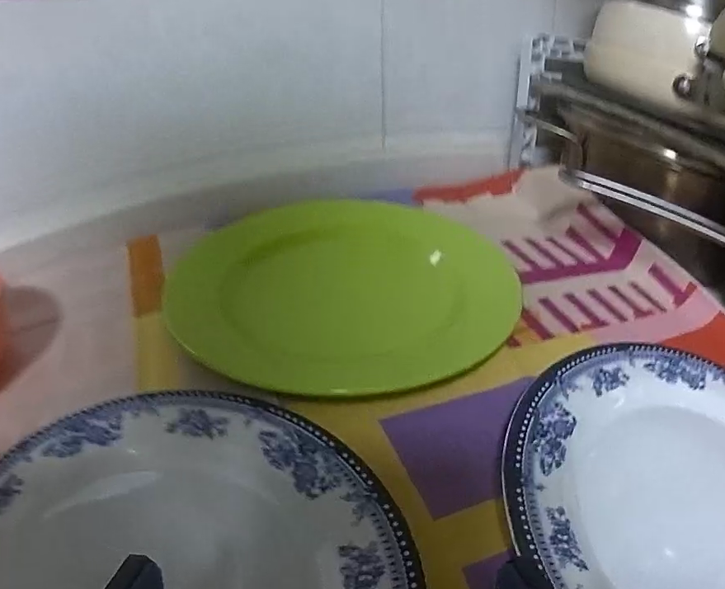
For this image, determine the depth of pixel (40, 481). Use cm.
18.8

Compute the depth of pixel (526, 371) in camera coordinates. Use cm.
26.7

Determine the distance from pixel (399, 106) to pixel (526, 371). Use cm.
27.6

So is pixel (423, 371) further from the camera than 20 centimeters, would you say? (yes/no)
Yes.

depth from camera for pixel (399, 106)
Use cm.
43.7

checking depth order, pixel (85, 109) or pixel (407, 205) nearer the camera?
pixel (85, 109)

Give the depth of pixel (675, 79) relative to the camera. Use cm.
30.3

